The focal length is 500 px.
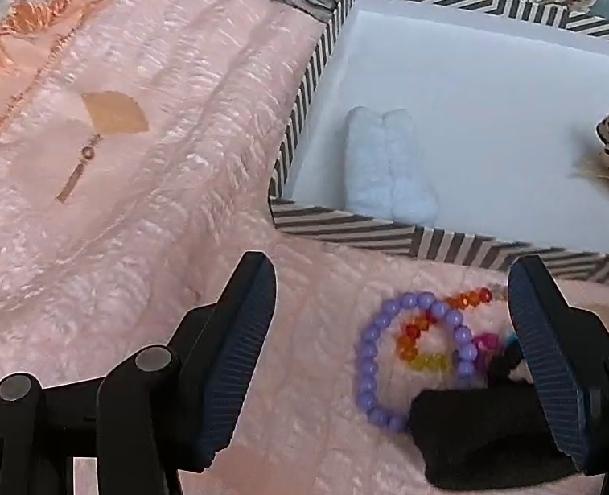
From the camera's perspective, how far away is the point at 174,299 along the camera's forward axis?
25.1 cm

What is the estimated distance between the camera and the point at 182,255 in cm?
26.0

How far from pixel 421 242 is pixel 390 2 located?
0.228 meters

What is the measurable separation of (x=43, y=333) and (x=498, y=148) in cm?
29.4

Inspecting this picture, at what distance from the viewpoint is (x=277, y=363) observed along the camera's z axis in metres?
0.246

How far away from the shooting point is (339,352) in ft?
0.813

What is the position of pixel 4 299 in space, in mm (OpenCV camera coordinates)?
(-184, 41, 265)

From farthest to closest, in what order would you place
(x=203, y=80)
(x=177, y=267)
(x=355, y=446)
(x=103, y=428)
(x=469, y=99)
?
(x=203, y=80), (x=469, y=99), (x=177, y=267), (x=355, y=446), (x=103, y=428)

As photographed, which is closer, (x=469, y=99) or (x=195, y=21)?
(x=469, y=99)

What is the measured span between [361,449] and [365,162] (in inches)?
5.90

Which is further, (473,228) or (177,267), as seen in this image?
(473,228)

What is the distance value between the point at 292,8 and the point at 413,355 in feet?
1.027

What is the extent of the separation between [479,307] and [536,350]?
17.1 cm

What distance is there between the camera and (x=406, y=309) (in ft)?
0.840

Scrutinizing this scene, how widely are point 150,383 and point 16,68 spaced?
1.364 ft

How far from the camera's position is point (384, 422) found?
22.6 centimetres

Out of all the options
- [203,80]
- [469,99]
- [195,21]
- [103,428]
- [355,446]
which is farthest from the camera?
[195,21]

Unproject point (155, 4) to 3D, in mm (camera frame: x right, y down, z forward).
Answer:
(-143, -211, 398)

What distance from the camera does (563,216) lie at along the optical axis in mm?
276

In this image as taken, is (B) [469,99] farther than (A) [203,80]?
No

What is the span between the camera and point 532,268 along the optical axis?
103 millimetres

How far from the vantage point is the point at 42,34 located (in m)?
0.393

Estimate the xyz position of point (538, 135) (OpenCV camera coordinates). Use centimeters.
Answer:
(16.0, -7.4, 30.8)
